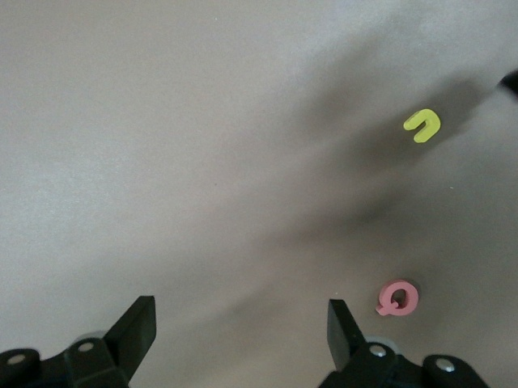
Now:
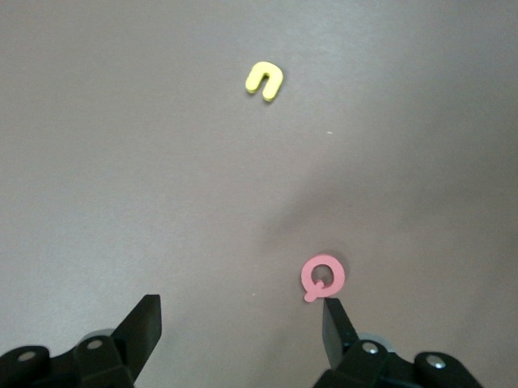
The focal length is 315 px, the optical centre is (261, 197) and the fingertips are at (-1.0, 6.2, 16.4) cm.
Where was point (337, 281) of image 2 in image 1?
[410, 304]
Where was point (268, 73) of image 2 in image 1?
[428, 121]
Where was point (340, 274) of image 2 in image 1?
[414, 299]
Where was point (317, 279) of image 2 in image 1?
[393, 299]
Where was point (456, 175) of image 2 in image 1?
out of view
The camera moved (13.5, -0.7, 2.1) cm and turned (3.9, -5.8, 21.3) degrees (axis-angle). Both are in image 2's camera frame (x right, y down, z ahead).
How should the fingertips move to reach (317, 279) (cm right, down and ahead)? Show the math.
Match in image 1: (393, 299)
Lens distortion: small
Without the rotation = (393, 299) rotated by (-3.9, 5.8, -21.3) degrees = (470, 263)
Shift in x = 470 - 317 = 153 px
Pixels from centre = 470 - 261 = 209 px
Depth = (focal length * move right - pixels from centre * move ahead) / shift = (315 * 13.5 - 209 * 2.1) / 153 = (4252.5 - 438.9) / 153 = 3813.6 / 153 = 24.9 cm
Right of the camera = (x - centre x) * depth / focal length = (317 - 261) * 24.9 / 315 = 4.4 cm
Down from the camera = (y - centre y) * depth / focal length = (279 - 197) * 24.9 / 315 = 6.5 cm
From the fingertips = (right, down, depth) - fingertips = (4.4, 6.5, 24.9) - (-1.0, 6.2, 16.4) = (5.4, 0.3, 8.5) cm
Between the fingers? no
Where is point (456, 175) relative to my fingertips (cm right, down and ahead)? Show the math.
Match in image 1: out of view, so can't triangulate
Estimated depth ~ 23.2 cm
Right of the camera ~ 14.6 cm
Down from the camera ~ -1.7 cm
From the fingertips = (right, down, depth) - fingertips = (14.6, -1.7, 23.2) - (-1.0, 6.2, 16.4) = (15.6, -7.9, 6.8) cm
Between the fingers? no
